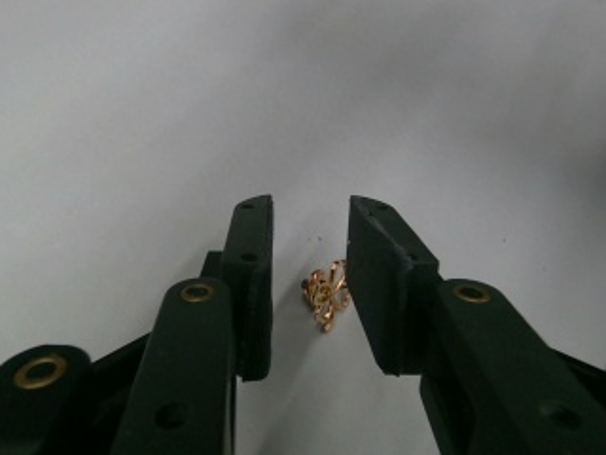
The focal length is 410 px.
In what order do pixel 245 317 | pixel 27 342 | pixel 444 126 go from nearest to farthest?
pixel 245 317
pixel 27 342
pixel 444 126

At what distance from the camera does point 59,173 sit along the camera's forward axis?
0.427ft

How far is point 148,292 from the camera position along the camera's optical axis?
117 mm

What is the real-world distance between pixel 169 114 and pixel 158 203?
0.129ft

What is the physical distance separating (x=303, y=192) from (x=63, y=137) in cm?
8.6

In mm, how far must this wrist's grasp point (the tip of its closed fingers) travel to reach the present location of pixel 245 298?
40

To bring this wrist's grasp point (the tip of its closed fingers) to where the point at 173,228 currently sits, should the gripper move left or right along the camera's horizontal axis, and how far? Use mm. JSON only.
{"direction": "left", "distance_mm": 45}

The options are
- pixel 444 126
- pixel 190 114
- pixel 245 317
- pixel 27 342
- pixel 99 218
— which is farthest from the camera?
pixel 444 126

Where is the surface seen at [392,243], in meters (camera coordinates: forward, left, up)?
(0.084, -0.018, -0.003)

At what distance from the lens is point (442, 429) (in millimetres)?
71

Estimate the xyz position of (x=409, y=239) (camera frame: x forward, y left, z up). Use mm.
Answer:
(85, -22, -3)

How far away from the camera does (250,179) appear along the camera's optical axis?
14.3 centimetres

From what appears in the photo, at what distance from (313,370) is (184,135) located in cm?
9.2

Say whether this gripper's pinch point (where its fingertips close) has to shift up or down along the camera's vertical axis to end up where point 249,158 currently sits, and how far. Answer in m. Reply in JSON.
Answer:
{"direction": "up", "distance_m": 0.027}

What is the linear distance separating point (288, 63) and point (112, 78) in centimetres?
7.2

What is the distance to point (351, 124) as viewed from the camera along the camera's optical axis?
6.52 inches

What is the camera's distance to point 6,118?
13.7 centimetres

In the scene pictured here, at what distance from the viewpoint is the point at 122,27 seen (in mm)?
169

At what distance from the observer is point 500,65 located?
0.668 ft

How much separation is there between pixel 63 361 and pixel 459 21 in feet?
0.765

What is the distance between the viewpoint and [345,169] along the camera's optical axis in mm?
154

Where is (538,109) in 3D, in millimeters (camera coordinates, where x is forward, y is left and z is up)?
(192, -107, 54)

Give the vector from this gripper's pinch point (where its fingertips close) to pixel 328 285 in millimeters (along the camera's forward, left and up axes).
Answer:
(17, -4, -16)

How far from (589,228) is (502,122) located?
56 millimetres

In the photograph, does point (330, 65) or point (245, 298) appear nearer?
point (245, 298)

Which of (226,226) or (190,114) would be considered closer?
(226,226)
